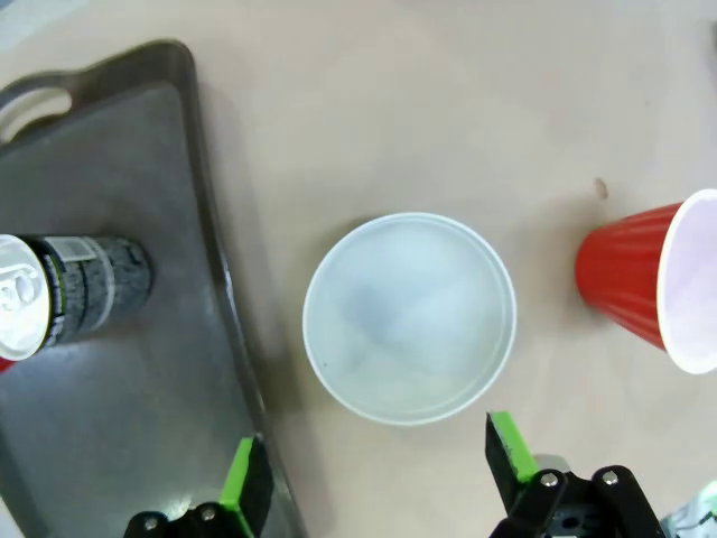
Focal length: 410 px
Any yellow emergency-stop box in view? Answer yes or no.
no

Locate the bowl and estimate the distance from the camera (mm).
[408, 317], 254 mm

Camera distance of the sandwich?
not in frame

